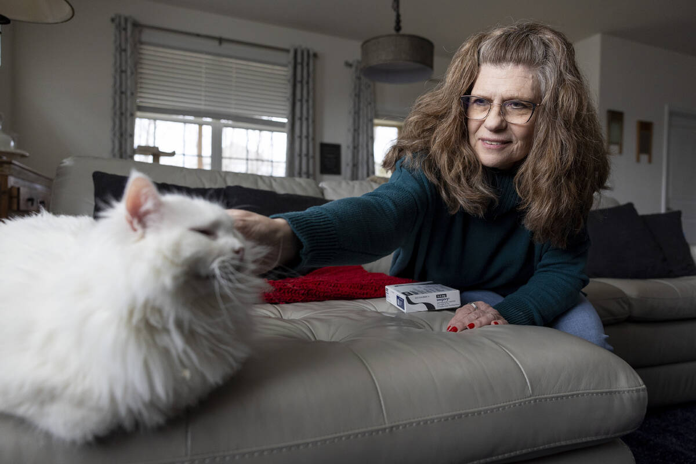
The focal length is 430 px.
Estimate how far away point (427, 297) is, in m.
1.213
